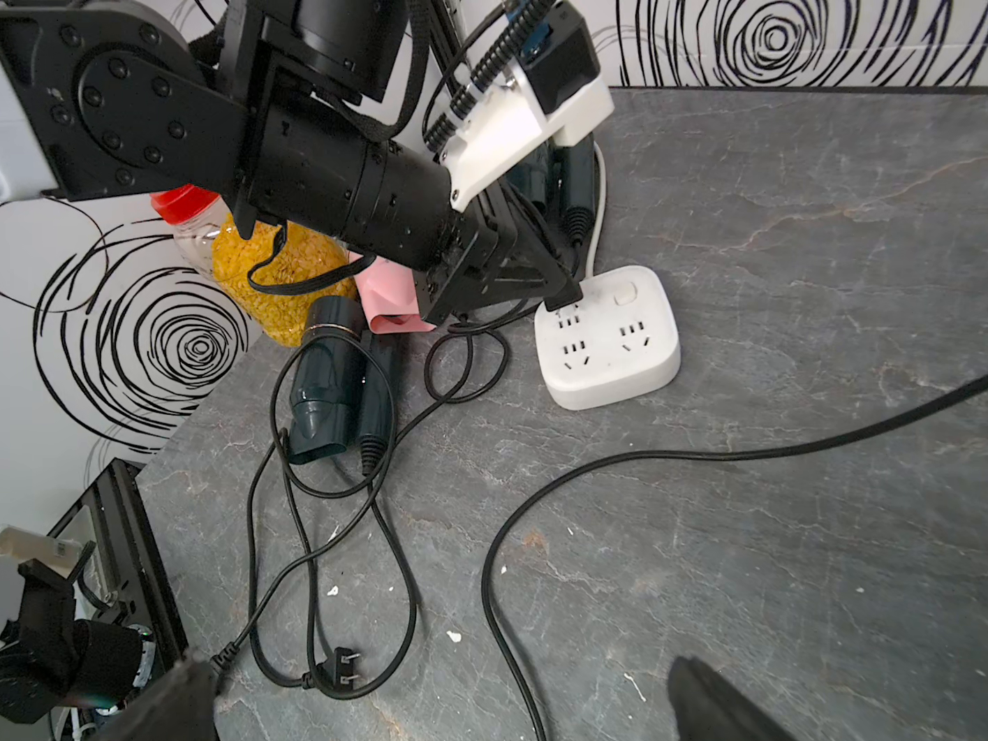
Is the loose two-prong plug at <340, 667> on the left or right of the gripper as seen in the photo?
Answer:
left
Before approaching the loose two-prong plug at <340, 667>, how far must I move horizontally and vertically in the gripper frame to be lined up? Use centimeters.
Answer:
left by 7.6 centimetres / down by 21.4 centimetres
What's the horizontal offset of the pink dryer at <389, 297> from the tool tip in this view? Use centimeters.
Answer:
left by 5.6 centimetres
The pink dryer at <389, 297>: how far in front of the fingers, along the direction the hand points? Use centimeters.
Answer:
39.5 centimetres
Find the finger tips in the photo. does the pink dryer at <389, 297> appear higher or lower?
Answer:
higher
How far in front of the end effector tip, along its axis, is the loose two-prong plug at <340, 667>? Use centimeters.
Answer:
16.4 centimetres
